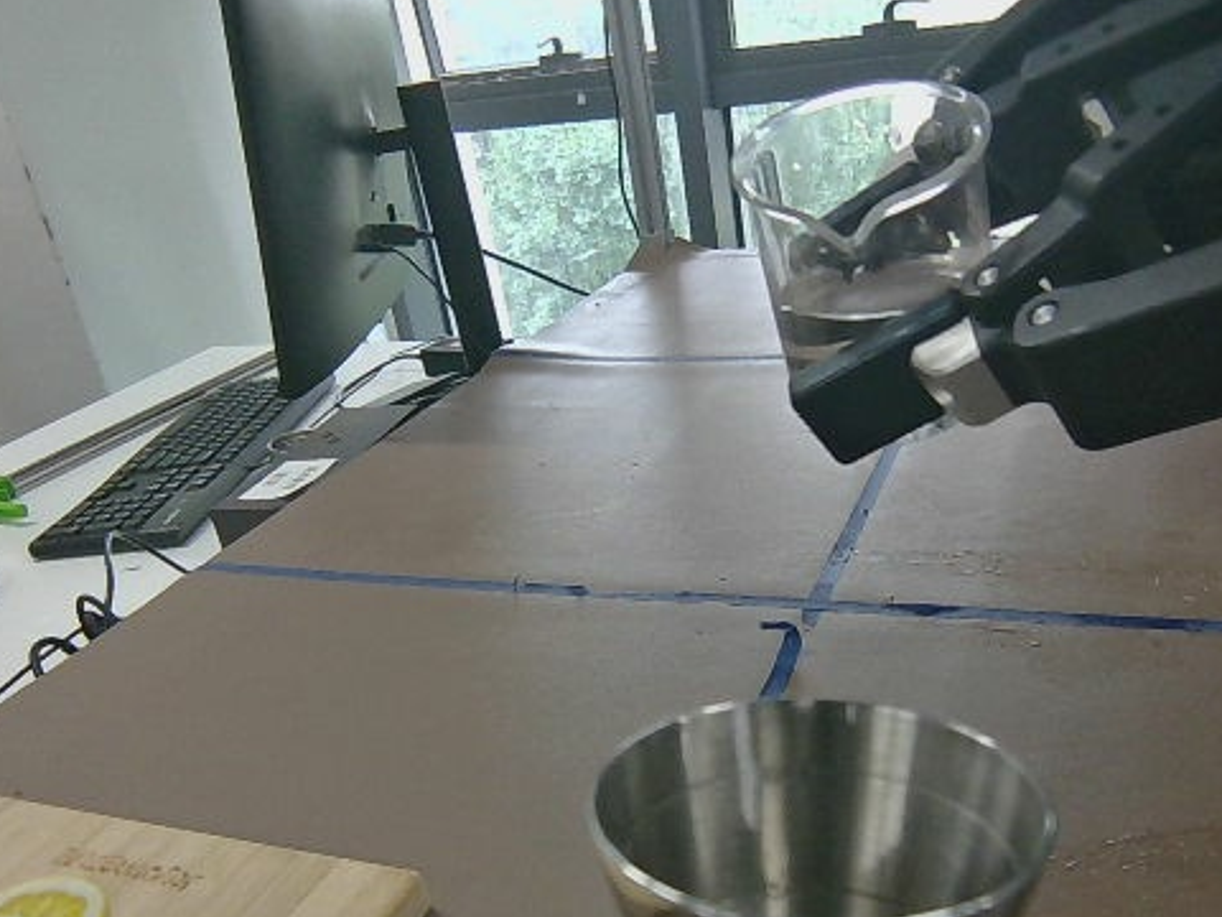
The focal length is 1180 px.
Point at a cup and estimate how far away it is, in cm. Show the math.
Location: (859, 182)
Endpoints: (758, 248), (984, 179)
Span in the image = sqrt((984 - 758)^2 + (248 - 179)^2) = 236 px
Actual span: about 4.5 cm
Depth = focal length * actual span / span in the image = 1180 * 4.5 / 236 = 22.5 cm
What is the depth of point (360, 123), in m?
1.050
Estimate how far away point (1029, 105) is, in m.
0.240
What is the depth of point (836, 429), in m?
0.240
